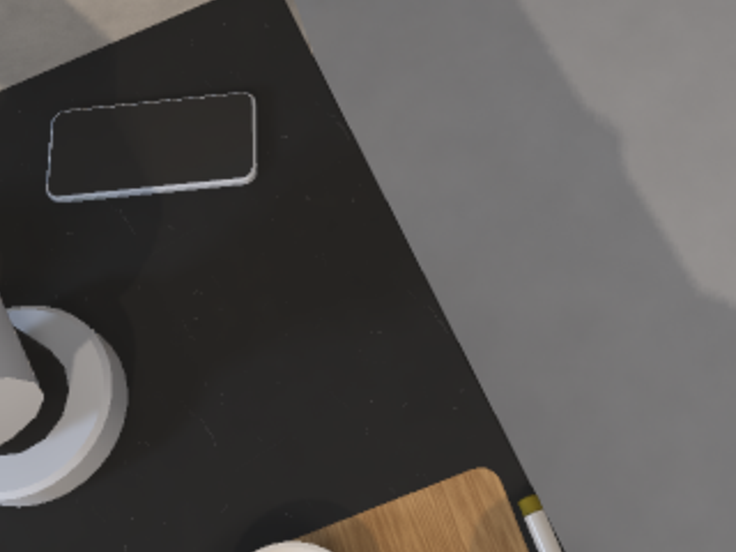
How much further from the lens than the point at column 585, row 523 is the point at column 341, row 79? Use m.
0.263m.
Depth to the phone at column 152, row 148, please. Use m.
0.750m.
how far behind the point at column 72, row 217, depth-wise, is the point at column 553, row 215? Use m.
0.615m.
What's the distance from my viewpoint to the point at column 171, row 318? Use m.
0.711m.
